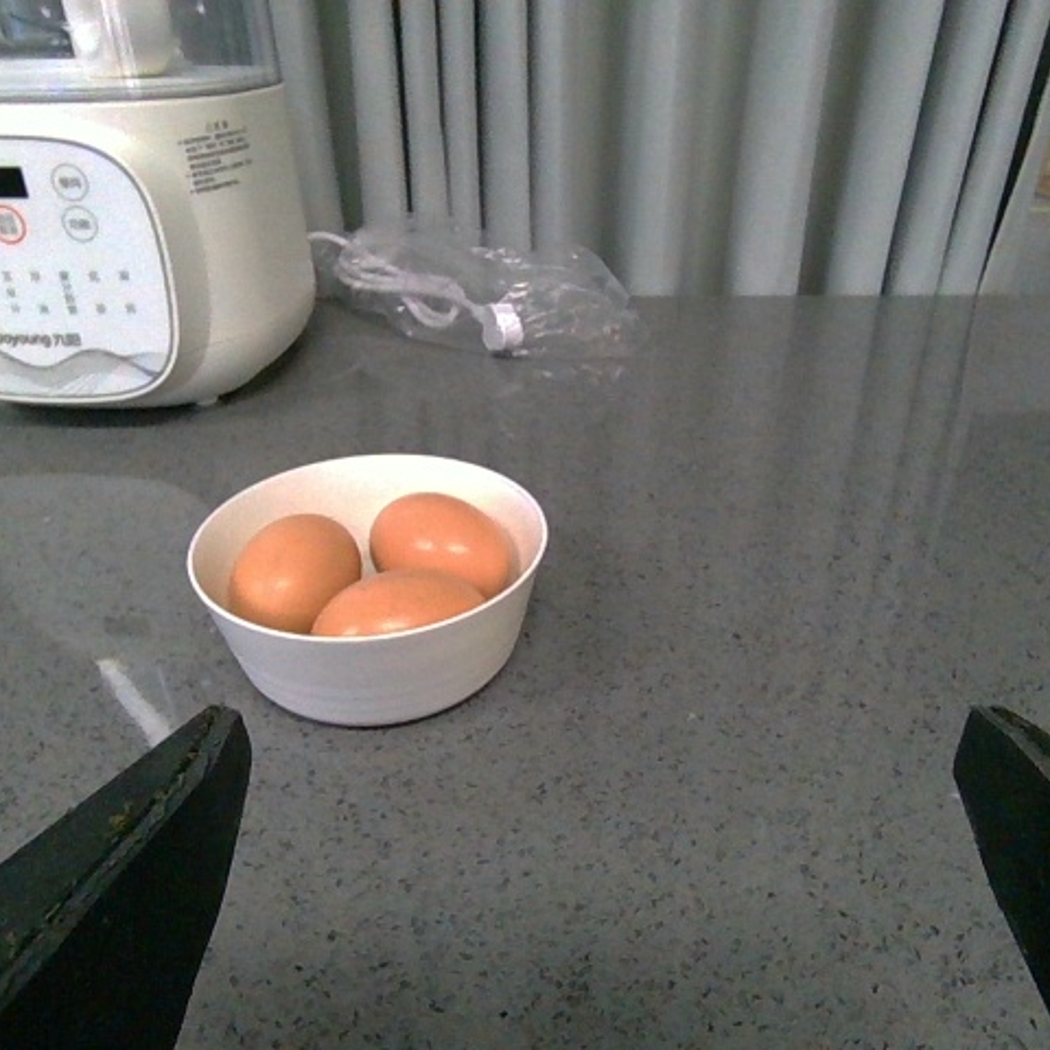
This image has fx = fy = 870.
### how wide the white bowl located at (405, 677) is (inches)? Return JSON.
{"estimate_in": 4.1}

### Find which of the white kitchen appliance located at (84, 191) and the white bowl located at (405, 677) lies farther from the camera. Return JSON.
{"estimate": "white kitchen appliance"}

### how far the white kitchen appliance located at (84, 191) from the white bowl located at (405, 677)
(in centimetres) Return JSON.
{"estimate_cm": 30.7}

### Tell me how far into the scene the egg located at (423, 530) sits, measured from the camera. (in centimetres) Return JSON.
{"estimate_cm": 30.7}

